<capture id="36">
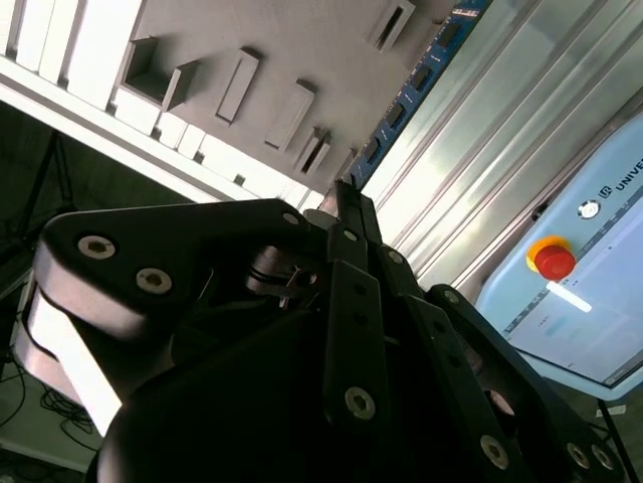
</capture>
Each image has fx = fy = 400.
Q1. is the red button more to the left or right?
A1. right

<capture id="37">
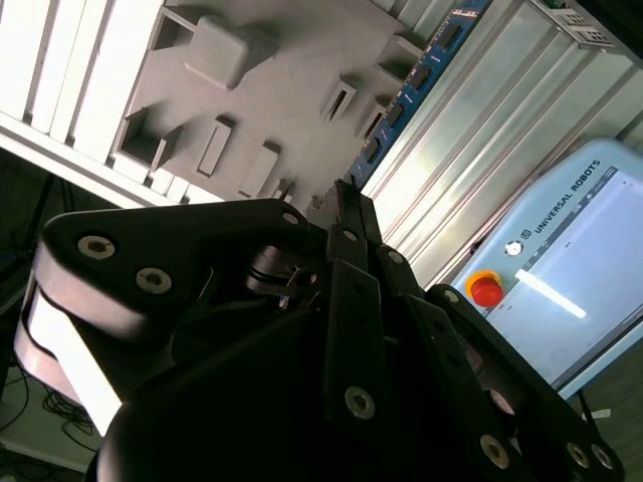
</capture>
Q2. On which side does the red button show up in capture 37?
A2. right

